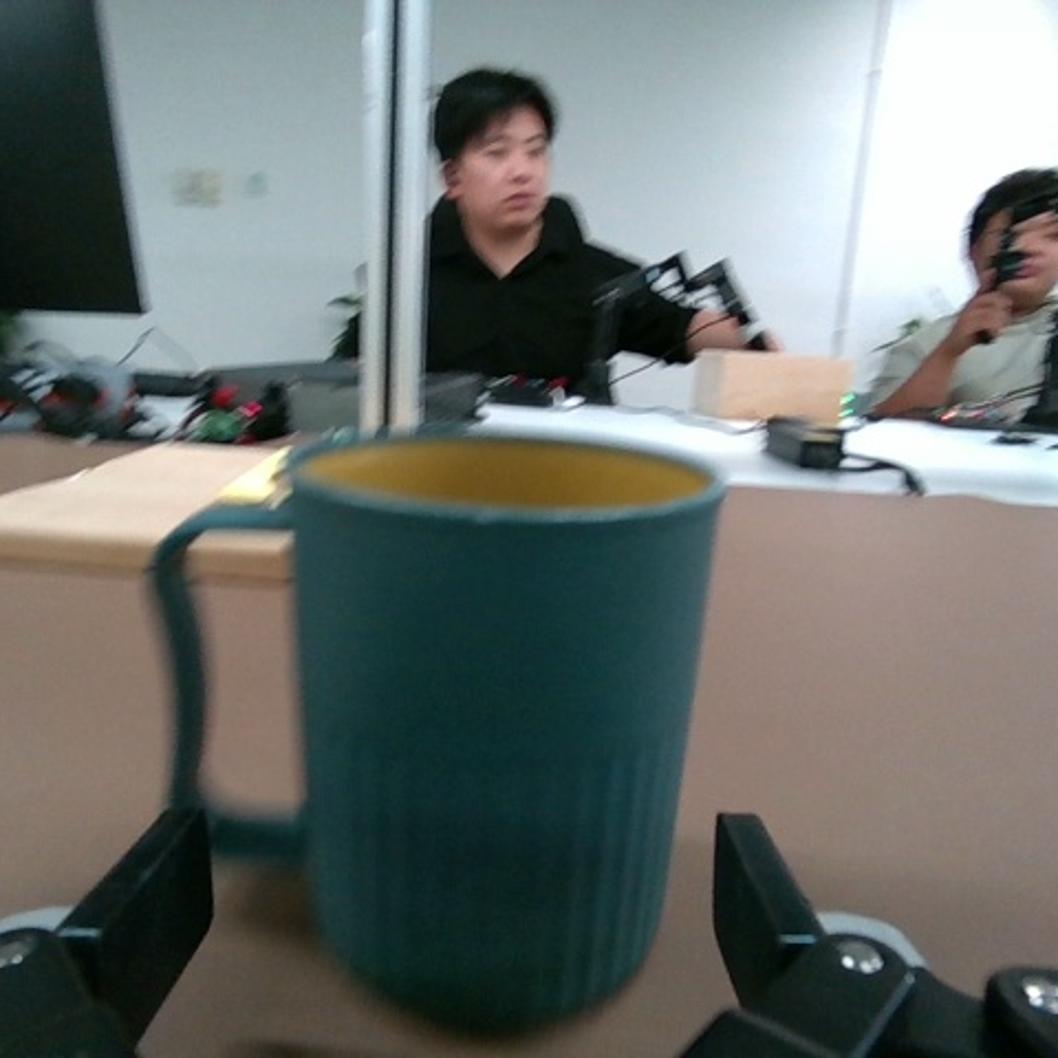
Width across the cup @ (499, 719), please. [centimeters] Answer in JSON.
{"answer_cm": 10.2}
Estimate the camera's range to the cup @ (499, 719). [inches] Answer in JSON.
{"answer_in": 5.3}
